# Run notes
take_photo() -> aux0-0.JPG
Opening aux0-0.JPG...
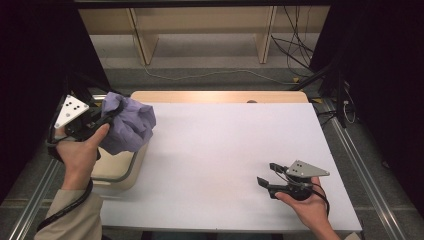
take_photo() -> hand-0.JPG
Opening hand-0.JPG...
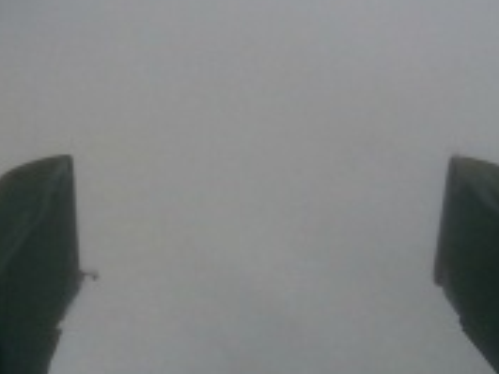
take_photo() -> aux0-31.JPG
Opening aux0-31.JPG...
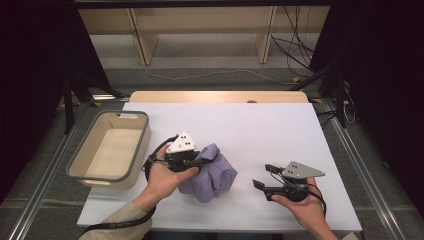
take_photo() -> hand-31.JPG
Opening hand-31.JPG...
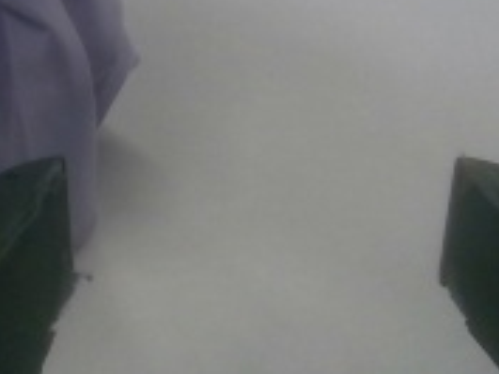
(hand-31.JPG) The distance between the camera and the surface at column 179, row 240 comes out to 206 millimetres.
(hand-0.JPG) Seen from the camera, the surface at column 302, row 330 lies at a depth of 182 millimetres.
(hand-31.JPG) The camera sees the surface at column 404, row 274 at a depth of 195 millimetres.
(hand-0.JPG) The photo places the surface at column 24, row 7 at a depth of 324 millimetres.
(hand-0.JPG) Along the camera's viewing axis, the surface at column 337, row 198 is 217 millimetres out.
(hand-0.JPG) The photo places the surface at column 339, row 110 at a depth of 251 millimetres.
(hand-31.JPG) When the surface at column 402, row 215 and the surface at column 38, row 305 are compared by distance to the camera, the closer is the surface at column 38, row 305.
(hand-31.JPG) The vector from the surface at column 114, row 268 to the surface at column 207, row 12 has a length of 164 millimetres.
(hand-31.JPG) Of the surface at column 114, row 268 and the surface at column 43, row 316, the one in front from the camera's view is the surface at column 43, row 316.
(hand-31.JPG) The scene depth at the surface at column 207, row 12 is 311 millimetres.
